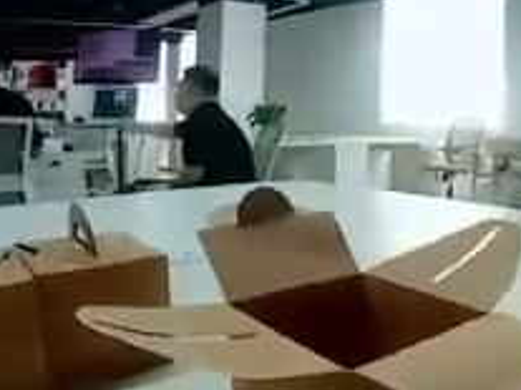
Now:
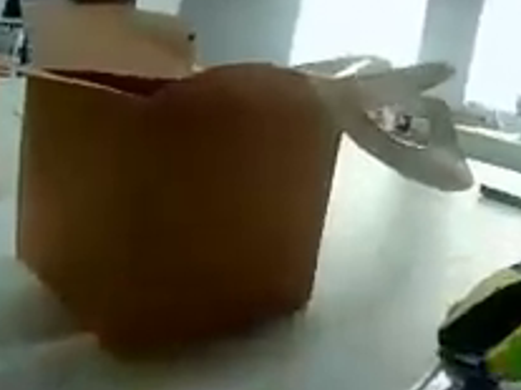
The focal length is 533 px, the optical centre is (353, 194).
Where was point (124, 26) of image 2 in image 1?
[284, 240]
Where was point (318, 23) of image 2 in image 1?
[401, 75]
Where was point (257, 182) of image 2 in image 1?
hidden
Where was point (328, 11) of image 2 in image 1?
[409, 59]
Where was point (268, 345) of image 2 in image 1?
out of view
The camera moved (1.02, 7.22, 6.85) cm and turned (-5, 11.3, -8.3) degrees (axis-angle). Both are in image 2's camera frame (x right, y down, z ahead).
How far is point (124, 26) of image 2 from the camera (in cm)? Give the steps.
Same point in image 1: (284, 240)
Lens distortion: too large to triangulate
Depth ≈ 23.9 cm
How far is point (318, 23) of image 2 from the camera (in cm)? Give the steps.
Same point in image 1: (401, 75)
Lens distortion: too large to triangulate
Depth ≈ 512.9 cm
